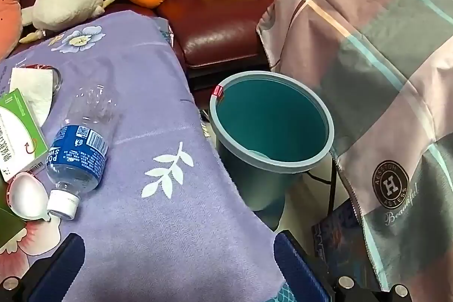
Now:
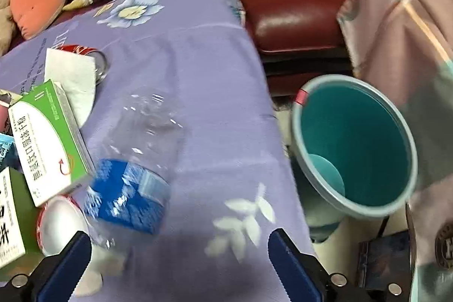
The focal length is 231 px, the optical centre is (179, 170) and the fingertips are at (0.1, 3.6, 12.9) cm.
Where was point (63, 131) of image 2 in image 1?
[28, 123]
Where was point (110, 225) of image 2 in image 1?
[65, 167]
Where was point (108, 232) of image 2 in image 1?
[64, 178]
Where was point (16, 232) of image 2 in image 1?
out of view
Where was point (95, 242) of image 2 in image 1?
[53, 188]
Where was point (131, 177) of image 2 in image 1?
[81, 134]
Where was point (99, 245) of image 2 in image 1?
[56, 189]
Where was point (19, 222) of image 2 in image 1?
out of view
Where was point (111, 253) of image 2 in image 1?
[66, 195]
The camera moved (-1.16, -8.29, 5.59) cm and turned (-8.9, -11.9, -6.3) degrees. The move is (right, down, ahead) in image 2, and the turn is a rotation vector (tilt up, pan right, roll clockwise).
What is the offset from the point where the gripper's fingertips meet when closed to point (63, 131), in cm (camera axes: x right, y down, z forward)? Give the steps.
Same point in image 1: (28, 123)
Lens distortion: too large to triangulate
Estimated depth ≈ 22.5 cm
Right of the camera ≈ -12.5 cm
Down from the camera ≈ -4.2 cm
From the fingertips = (right, down, depth) − fingertips = (-12.5, -4.2, 22.5) − (0.1, 3.6, 12.9) = (-12.6, -7.8, 9.6) cm
Between the fingers? no
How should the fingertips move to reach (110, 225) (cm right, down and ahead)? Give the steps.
Same point in image 1: (65, 167)
Lens distortion: significant, but it mostly cancels in the depth
Corrected for the turn = (65, 167) rotated by (8.9, 11.9, 6.3) degrees = (121, 123)
Disparity in y = 123 − 225 = -102 px
Pixels from centre = 123 − 170 = -47 px
Depth = (focal length × move down − pixels from centre × move ahead) / disparity = (231 × (-8.29) − (-47) × 5.59) / (-102) = (-1914.99 − (-262.73)) / (-102) = -1652.26 / (-102) = 16.2 cm
Right of the camera ≈ -5.1 cm
Down from the camera ≈ 4.1 cm
From the fingertips = (right, down, depth) − fingertips = (-5.1, 4.1, 16.2) − (0.1, 3.6, 12.9) = (-5.2, 0.5, 3.3) cm
Between the fingers? no
